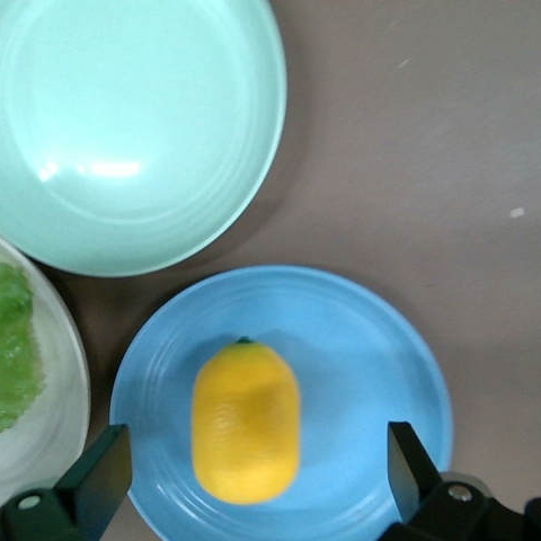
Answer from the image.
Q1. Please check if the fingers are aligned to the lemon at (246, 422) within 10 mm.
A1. no

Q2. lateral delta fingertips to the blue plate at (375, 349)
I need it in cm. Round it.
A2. 6 cm right

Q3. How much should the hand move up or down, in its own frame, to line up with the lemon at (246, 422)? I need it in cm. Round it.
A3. 2 cm down

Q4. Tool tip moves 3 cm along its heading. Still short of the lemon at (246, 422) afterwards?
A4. yes

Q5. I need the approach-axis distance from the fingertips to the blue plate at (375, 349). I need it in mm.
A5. 91 mm

